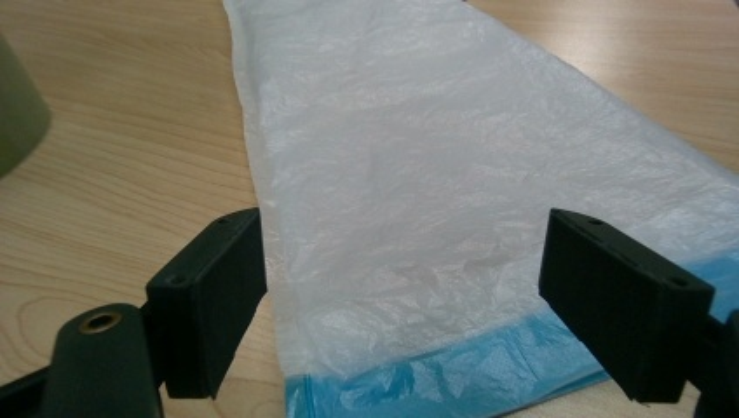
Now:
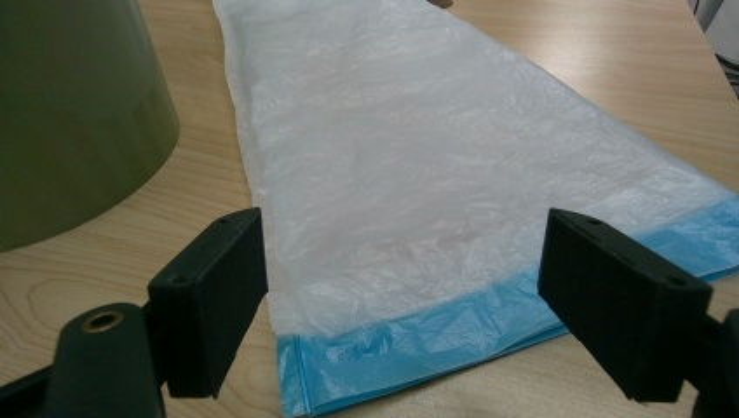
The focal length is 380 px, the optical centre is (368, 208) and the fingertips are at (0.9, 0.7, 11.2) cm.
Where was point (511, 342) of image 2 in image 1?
[550, 388]
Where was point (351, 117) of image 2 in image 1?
[366, 120]
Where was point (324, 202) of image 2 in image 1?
[337, 217]
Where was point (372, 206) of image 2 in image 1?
[390, 222]
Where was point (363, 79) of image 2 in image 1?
[379, 77]
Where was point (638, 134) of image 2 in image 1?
[689, 146]
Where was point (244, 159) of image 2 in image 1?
[252, 165]
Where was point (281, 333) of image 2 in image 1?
[290, 373]
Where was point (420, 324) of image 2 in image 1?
[445, 363]
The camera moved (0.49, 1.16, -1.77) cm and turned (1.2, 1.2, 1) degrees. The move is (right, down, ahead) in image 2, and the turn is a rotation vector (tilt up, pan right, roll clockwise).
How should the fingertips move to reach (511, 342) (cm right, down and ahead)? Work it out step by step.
In image 1: (550, 388)
Lens distortion: small
With the camera's turn undone = (550, 388) rotated by (-1.2, -1.2, -1) degrees = (545, 393)
Disparity in y = 393 - 342 = 51 px
Pixels from centre = 393 - 208 = 185 px
Depth = (focal length * move down - pixels from centre * move ahead) / disparity = (380 * 1.16 - 185 * (-1.77)) / 51 = (440.8 - (-327.45)) / 51 = 768.25 / 51 = 15.1 cm
Right of the camera = (x - centre x) * depth / focal length = (511 - 368) * 15.1 / 380 = 5.7 cm
Down from the camera = (y - centre y) * depth / focal length = (342 - 208) * 15.1 / 380 = 5.3 cm
Offset = (right, down, depth) - fingertips = (5.7, 5.3, 15.1) - (0.9, 0.7, 11.2) = (4.8, 4.6, 3.9) cm
Between the fingers? no
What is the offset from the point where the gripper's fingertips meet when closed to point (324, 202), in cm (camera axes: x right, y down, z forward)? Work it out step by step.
In image 1: (337, 217)
Lens distortion: small
With the camera's turn undone = (337, 217) rotated by (-1.2, -1.2, -1) degrees = (329, 226)
Disparity in y = 226 - 202 = 24 px
Pixels from centre = 226 - 208 = 18 px
Depth = (focal length * move down - pixels from centre * move ahead) / disparity = (380 * 1.16 - 18 * (-1.77)) / 24 = (440.8 - (-31.86)) / 24 = 472.66 / 24 = 19.7 cm
Right of the camera = (x - centre x) * depth / focal length = (324 - 368) * 19.7 / 380 = -2.3 cm
Down from the camera = (y - centre y) * depth / focal length = (202 - 208) * 19.7 / 380 = -0.3 cm
Offset = (right, down, depth) - fingertips = (-2.3, -0.3, 19.7) - (0.9, 0.7, 11.2) = (-3.2, -1.0, 8.5) cm
Between the fingers? no
